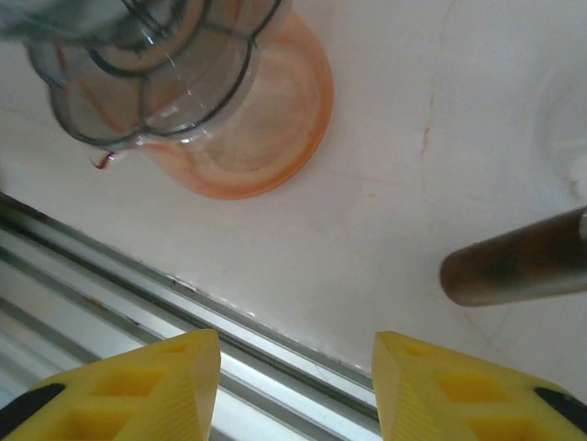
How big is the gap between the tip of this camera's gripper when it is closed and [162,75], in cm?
9.0

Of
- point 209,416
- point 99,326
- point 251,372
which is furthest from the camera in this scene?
point 99,326

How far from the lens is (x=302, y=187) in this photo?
191 millimetres

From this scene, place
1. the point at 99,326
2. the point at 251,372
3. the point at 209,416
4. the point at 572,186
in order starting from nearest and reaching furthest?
the point at 209,416 < the point at 572,186 < the point at 251,372 < the point at 99,326

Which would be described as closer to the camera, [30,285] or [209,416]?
[209,416]

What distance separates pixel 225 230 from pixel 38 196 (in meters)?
0.139

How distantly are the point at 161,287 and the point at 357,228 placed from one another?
0.116 metres

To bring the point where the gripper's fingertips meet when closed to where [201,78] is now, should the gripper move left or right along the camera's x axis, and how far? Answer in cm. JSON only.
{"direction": "left", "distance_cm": 2.8}

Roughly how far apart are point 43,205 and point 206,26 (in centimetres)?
19.5

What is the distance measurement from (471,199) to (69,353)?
0.246m

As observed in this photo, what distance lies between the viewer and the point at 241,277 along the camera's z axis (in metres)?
0.195

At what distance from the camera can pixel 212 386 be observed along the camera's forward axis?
0.281 ft

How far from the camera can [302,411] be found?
180 millimetres

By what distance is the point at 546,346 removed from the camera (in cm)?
15.5

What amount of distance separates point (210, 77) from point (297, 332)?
0.129m

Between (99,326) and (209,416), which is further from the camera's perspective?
(99,326)

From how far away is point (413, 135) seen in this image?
178mm

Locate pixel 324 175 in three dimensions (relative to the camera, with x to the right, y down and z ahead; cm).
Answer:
(1.7, -2.3, 18.8)

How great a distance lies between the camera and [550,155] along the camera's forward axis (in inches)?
6.35

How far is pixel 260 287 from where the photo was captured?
0.628ft

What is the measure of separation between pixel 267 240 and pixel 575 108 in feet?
0.514

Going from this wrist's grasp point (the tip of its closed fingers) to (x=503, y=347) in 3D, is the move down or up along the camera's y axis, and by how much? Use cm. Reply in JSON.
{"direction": "down", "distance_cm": 2.3}

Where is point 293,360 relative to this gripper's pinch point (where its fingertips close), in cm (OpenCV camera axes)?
(-0.1, 3.8, 9.0)

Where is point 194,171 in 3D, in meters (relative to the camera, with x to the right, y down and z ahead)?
(-0.055, -0.028, 0.207)

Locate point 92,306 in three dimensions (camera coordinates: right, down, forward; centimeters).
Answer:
(-12.3, 5.3, 22.1)

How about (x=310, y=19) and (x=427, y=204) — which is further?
(x=310, y=19)

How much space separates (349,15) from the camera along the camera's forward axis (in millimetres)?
193
